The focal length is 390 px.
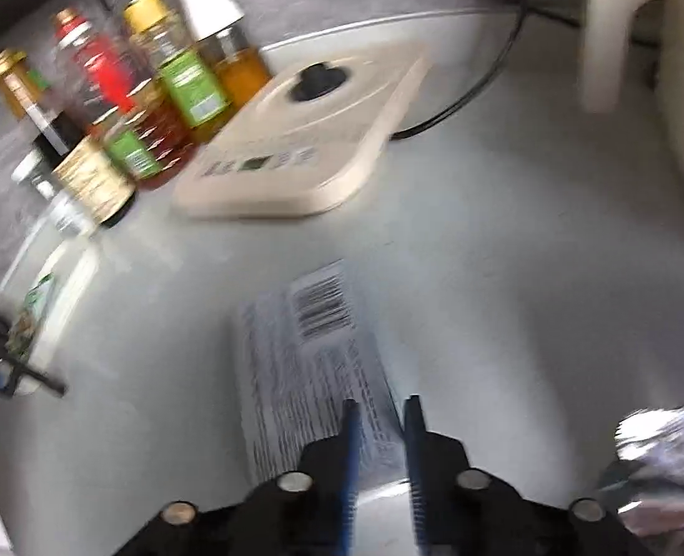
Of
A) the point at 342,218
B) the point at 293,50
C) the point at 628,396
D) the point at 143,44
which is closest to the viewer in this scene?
the point at 628,396

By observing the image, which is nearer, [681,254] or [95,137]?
[681,254]

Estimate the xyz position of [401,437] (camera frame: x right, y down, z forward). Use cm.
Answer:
(1.9, 5.4, 12.1)

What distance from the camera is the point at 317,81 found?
0.965ft

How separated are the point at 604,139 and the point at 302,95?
23.6 cm

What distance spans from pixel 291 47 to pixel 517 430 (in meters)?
0.423

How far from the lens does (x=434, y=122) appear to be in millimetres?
236

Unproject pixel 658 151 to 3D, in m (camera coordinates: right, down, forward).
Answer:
(0.193, -0.085, 0.169)

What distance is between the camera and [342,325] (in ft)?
0.507

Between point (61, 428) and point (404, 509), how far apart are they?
0.888 ft

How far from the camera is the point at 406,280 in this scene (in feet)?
0.606

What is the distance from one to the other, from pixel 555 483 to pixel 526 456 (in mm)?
16

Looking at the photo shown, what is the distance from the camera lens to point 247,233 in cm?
25.8

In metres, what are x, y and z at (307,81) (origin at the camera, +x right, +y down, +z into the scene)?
(-0.032, -0.168, 0.297)

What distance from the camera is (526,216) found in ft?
0.590

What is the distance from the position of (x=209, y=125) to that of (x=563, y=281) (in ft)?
1.208

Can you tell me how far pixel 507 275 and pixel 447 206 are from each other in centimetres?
5.7

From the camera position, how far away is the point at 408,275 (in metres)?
0.186

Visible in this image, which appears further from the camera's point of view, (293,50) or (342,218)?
(293,50)

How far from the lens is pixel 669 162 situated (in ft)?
0.531

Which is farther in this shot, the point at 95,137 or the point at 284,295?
the point at 95,137

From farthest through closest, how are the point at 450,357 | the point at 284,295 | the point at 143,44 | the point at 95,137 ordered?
the point at 95,137 → the point at 143,44 → the point at 284,295 → the point at 450,357

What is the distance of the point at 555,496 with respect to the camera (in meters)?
0.104
